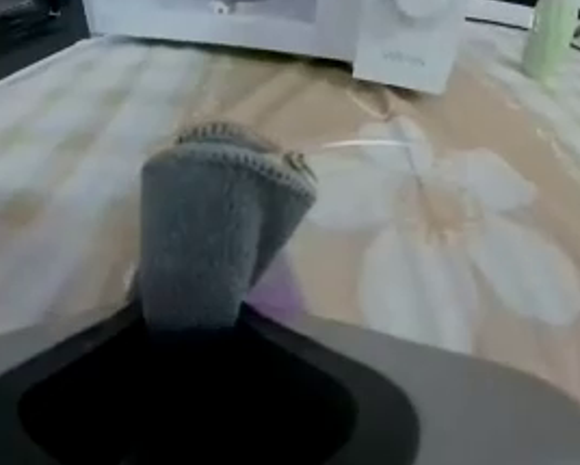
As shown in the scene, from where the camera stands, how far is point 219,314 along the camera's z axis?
93mm

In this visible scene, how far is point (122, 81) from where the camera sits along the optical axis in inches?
10.38

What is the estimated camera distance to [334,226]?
178 mm

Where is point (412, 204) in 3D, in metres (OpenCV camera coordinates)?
(0.071, -0.014, 0.196)

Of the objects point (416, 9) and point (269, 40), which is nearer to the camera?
point (416, 9)

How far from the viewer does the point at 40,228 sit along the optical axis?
148mm

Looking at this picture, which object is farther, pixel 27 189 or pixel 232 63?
pixel 232 63

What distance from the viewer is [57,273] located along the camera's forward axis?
5.28 inches

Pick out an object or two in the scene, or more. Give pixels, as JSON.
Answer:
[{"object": "grey cloth", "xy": [219, 206]}]

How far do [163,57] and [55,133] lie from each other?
0.545 feet

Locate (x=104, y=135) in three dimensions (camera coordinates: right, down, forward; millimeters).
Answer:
(-136, -69, 207)

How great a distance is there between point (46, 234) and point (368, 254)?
16.9 centimetres

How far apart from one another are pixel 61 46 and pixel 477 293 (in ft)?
1.480

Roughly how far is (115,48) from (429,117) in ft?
1.161

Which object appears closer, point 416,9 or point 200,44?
point 416,9

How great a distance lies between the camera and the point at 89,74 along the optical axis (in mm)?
266

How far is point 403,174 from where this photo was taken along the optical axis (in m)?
0.214

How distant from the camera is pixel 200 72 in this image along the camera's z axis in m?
0.287
